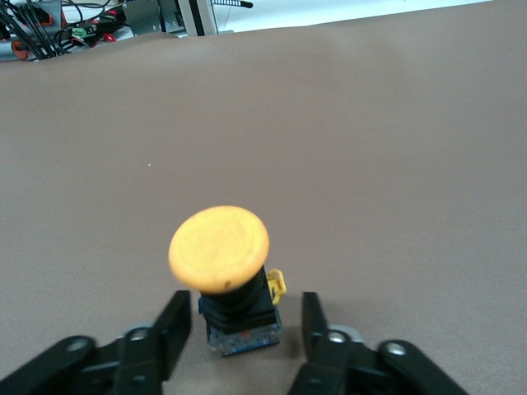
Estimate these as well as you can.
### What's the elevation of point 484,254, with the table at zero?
0.0 centimeters

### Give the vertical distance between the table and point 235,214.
8.0 centimeters

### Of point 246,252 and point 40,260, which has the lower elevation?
point 40,260

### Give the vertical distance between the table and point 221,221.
8.0 centimeters

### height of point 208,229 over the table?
8.0 centimeters

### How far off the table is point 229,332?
3.1 centimeters

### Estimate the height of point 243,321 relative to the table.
3.7 centimeters

